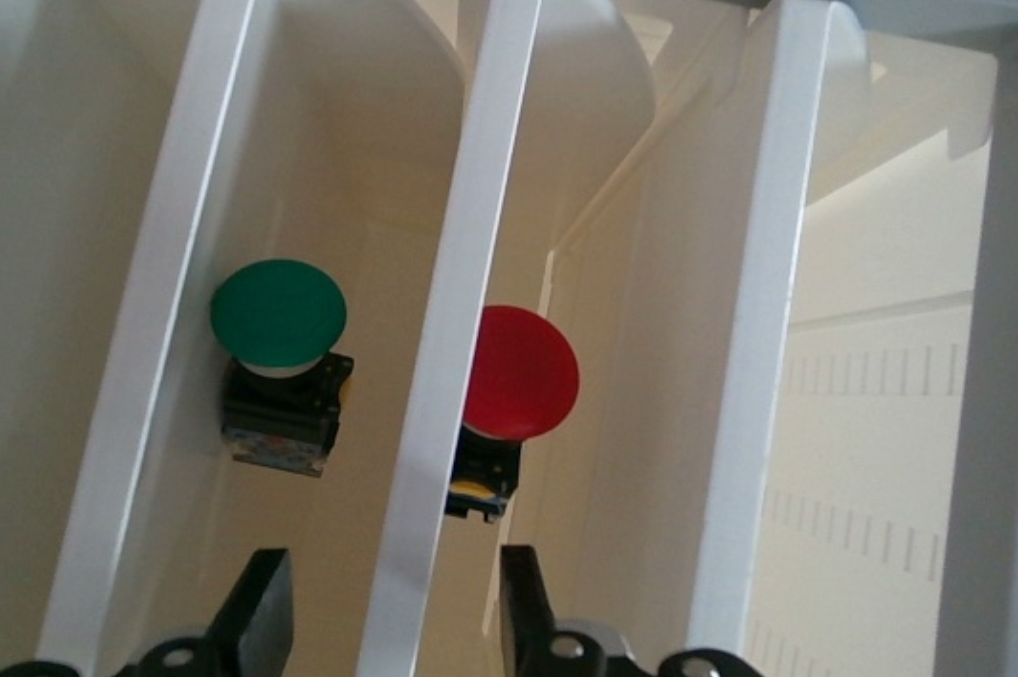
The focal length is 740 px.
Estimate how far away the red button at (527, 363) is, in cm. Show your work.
True size ≈ 3.3 cm
Endpoints: (514, 439), (537, 314)
Size in the image = √((537 − 514)² + (439 − 314)²) = 127 px
Distance = focal length × true size / size in the image = 740 × 3.3 / 127 = 19.2 cm
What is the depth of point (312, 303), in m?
0.215
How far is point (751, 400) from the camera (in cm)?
15.6
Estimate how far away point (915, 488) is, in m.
0.207
